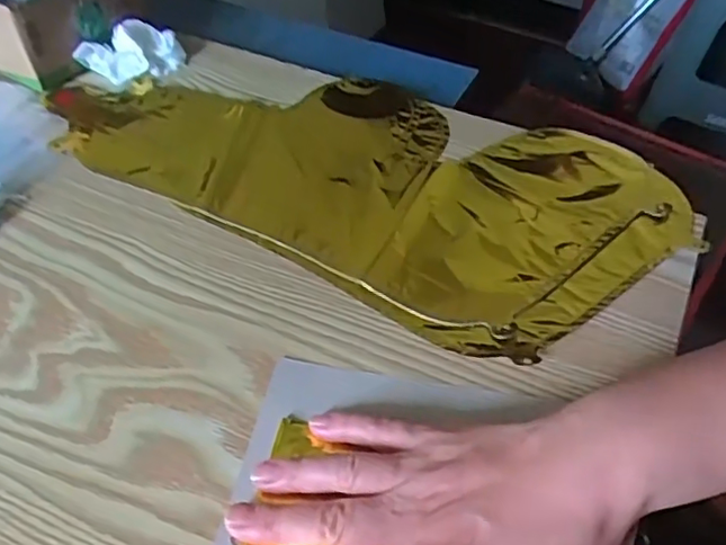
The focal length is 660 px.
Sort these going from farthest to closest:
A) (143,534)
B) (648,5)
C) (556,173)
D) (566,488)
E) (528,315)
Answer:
(648,5) → (556,173) → (528,315) → (143,534) → (566,488)

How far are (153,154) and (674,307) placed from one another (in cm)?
36.2

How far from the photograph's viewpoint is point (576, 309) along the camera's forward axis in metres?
0.38

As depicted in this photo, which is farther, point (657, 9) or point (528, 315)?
point (657, 9)

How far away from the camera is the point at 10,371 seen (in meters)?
0.36

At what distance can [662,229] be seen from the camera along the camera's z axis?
16.80 inches

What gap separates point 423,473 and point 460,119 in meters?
0.31

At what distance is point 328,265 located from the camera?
16.05 inches

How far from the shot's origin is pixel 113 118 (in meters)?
0.52

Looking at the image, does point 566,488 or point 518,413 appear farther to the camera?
point 518,413

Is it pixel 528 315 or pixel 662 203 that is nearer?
pixel 528 315

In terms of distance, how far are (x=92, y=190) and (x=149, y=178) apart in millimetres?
38

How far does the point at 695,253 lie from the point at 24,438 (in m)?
0.40

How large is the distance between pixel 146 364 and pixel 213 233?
10.3 cm

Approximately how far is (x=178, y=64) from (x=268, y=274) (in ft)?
0.86

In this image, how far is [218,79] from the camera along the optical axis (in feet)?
1.87

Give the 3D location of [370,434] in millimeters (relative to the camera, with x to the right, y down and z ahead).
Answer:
(4, 77, 315)

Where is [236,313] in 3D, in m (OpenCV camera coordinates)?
(-0.073, 0.024, 0.387)

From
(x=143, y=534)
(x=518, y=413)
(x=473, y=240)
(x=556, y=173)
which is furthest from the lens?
(x=556, y=173)

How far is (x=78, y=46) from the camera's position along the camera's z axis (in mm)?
547

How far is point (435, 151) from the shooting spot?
48.5 centimetres

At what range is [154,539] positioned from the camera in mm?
299

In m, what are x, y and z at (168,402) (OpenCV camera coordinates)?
(-0.101, 0.067, 0.348)
